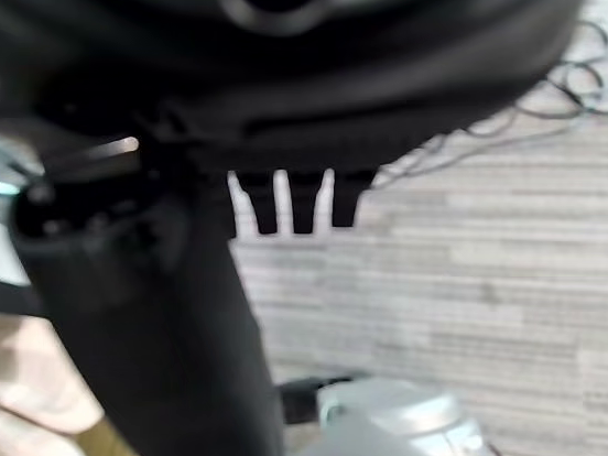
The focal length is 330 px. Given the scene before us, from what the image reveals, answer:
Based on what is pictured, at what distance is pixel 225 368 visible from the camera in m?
0.065

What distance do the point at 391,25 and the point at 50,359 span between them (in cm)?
35.6

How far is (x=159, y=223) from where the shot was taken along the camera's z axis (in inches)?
2.01

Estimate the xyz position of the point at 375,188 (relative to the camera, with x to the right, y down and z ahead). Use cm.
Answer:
(12.9, -7.2, 60.9)

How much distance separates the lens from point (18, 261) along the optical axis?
0.162 feet

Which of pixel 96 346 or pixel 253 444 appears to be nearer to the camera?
pixel 96 346

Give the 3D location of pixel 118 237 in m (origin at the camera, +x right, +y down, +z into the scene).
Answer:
(-0.027, 0.001, 0.048)

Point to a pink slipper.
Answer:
(3, 400)

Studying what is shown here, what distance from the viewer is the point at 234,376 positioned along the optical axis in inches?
2.63

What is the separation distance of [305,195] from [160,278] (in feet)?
0.296

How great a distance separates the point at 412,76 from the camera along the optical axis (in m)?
0.055

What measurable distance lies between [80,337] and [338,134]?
0.186ft

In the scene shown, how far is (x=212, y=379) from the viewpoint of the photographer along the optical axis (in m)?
0.063

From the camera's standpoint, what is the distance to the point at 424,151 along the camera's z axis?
62.0 cm

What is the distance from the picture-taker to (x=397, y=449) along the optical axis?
0.513 ft

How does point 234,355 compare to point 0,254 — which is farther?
point 0,254

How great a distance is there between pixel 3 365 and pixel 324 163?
366mm

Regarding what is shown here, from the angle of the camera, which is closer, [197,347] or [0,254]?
[197,347]
